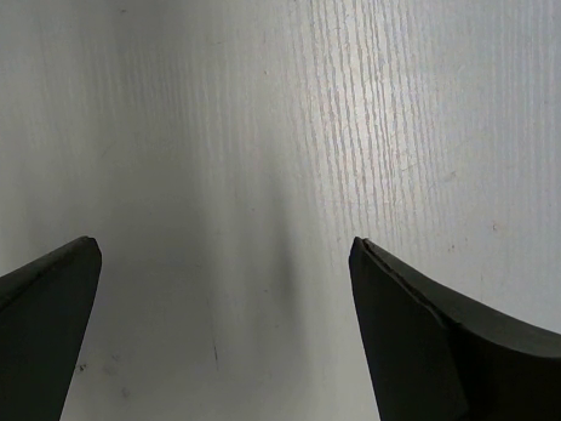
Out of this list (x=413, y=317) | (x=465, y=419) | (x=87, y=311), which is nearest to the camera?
(x=465, y=419)

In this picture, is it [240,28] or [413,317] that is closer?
[413,317]

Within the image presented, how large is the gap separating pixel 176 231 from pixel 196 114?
57 mm

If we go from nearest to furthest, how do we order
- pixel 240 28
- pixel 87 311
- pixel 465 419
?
pixel 465 419, pixel 87 311, pixel 240 28

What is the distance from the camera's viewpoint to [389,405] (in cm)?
11.6

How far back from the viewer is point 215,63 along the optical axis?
0.715 ft

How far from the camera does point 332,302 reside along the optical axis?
0.24 meters

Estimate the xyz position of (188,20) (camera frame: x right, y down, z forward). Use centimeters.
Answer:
(-4.3, -8.8, 21.4)

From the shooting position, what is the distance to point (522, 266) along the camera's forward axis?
0.782 ft

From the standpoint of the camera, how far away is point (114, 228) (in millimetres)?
229

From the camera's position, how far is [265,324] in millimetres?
239

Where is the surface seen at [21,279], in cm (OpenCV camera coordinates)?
(-5.8, 1.6, 10.2)

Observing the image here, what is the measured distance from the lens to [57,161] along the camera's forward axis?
22.3cm

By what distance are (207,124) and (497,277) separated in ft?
0.52

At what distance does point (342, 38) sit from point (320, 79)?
0.069 ft

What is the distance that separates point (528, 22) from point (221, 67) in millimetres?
141

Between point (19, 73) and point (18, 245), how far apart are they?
0.09 meters

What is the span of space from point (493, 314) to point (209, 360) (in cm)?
17.7

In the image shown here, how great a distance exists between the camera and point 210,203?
0.749ft

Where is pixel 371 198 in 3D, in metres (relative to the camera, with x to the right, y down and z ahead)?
(0.043, -0.006, 0.230)

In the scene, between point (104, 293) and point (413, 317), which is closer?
point (413, 317)

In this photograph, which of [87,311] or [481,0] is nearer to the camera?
[87,311]

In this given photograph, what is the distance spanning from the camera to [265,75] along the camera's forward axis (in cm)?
22.0
